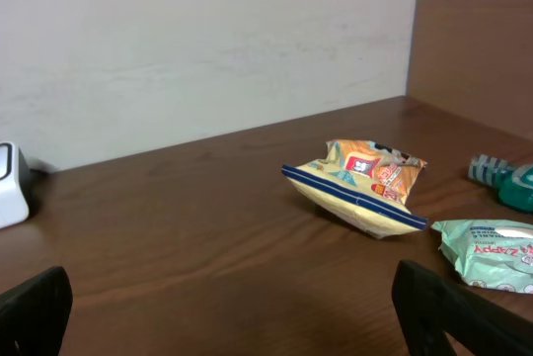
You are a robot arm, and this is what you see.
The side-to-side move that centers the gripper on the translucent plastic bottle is 0.314 m to the right.
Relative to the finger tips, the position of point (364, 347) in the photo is lower.
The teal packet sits 0.266 m from the camera.
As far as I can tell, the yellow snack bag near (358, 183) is 0.336 m from the camera.
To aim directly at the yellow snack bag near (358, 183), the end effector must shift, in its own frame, down.
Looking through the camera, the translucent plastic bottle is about 0.341 m away.
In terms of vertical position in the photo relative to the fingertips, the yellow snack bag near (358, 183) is further up.
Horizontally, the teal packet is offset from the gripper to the right.
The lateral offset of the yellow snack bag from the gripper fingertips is 0.139 m to the right.
